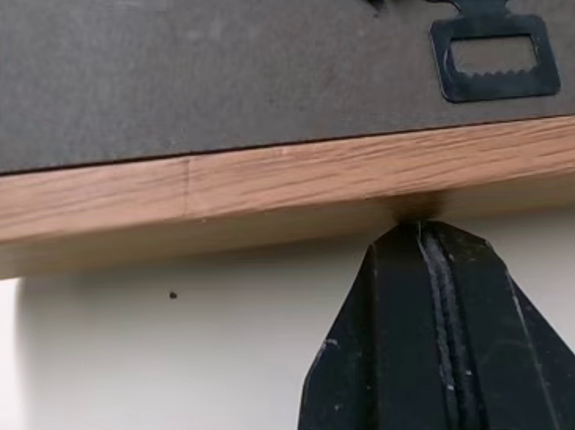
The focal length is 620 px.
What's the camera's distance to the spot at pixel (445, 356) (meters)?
0.065 meters.
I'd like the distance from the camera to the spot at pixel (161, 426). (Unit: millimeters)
About 106 millimeters from the camera.
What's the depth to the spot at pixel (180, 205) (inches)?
3.4 inches from the camera.
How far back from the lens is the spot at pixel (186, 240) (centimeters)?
It's 9.2 centimeters away.
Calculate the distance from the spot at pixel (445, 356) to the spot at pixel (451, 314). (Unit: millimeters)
It comes to 6 millimeters.
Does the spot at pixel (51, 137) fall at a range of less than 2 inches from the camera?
Nope.
